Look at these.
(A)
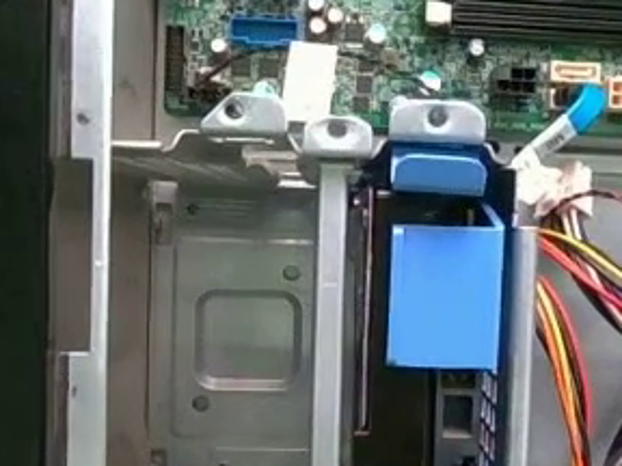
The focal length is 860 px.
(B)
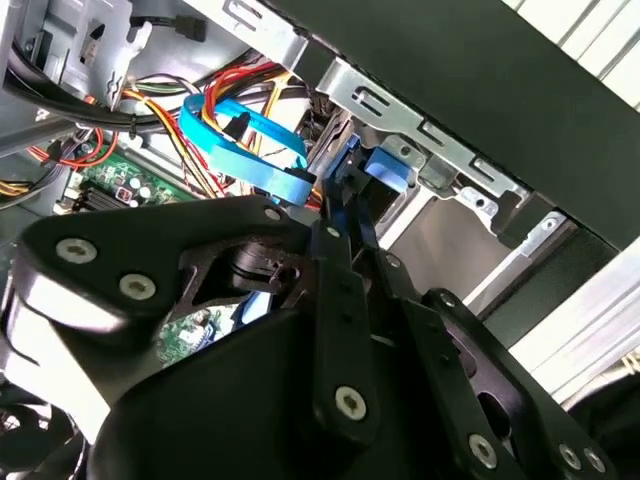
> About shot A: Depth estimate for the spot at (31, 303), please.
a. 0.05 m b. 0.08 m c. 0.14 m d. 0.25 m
c. 0.14 m
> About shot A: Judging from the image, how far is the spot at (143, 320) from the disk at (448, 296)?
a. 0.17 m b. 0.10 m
a. 0.17 m
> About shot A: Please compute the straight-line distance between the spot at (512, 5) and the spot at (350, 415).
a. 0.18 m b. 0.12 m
a. 0.18 m
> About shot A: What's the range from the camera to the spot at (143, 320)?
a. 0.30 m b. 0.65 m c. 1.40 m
a. 0.30 m
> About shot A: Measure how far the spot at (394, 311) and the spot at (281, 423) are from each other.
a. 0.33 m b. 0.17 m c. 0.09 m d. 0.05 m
b. 0.17 m
